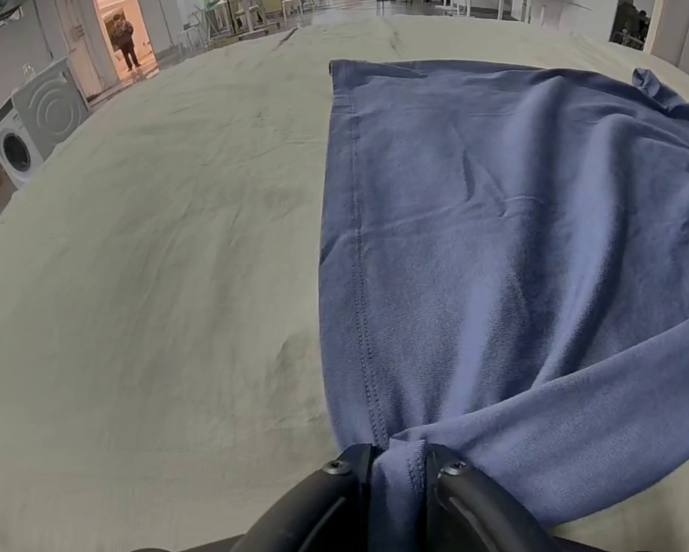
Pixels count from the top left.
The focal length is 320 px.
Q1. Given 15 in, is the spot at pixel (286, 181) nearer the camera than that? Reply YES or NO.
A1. YES.

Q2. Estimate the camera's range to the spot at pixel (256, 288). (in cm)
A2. 17.1 cm.

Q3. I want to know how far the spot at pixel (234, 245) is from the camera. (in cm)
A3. 18.9 cm.

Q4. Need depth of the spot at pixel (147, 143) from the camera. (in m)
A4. 0.344 m.

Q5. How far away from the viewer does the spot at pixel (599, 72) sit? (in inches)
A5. 14.8 in.

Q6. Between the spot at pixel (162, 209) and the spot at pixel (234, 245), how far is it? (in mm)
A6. 96 mm.

